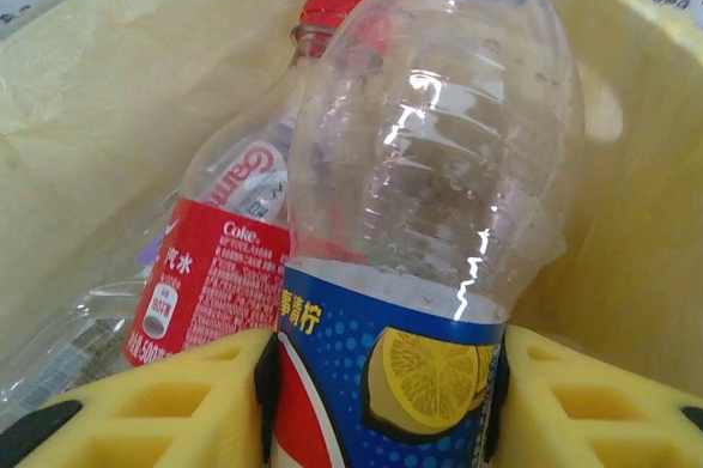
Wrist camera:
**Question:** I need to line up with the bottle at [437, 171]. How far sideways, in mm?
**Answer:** right: 10 mm

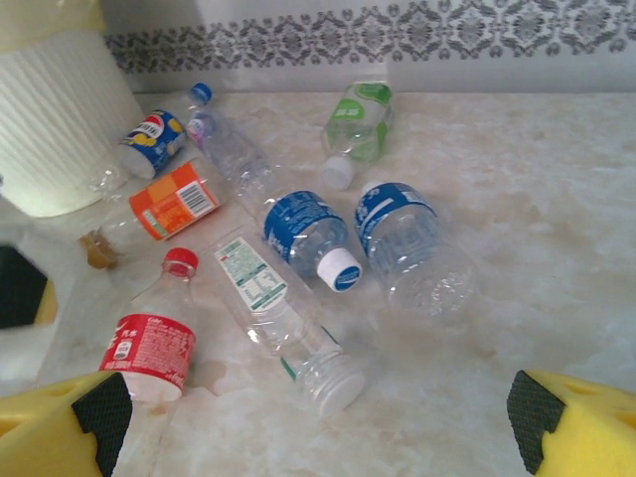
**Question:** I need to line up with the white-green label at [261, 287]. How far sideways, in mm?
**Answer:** left: 41 mm

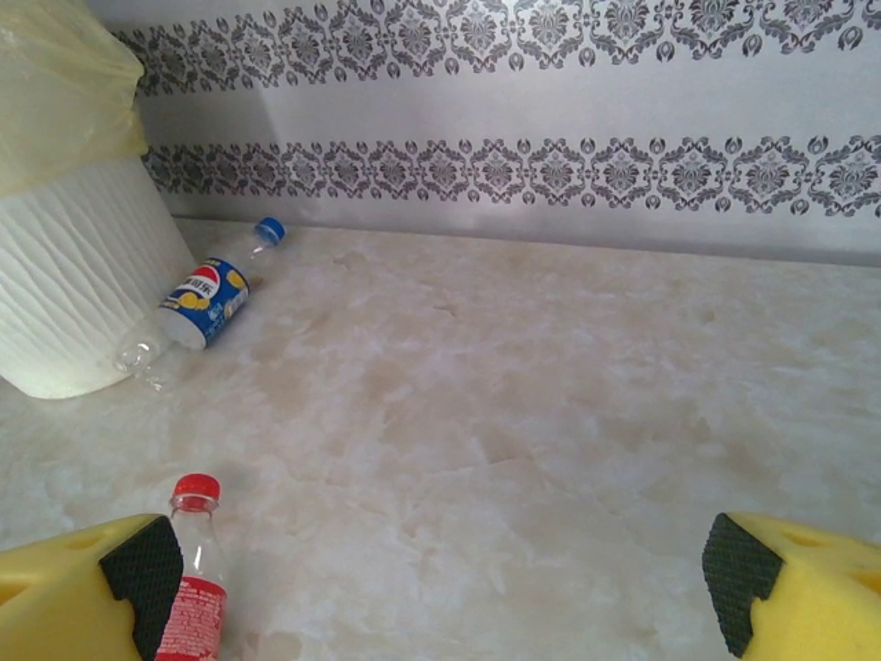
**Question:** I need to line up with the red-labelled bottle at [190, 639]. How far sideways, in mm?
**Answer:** left: 135 mm

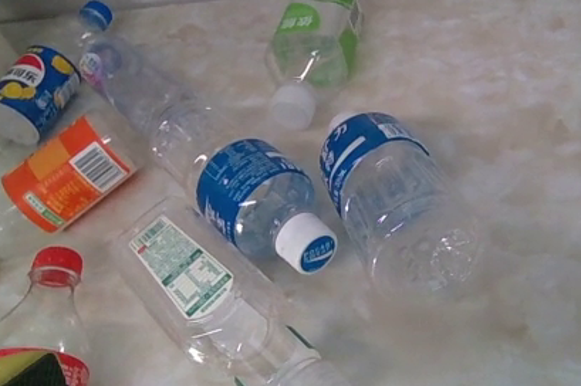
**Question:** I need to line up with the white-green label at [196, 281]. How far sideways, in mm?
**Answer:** left: 74 mm

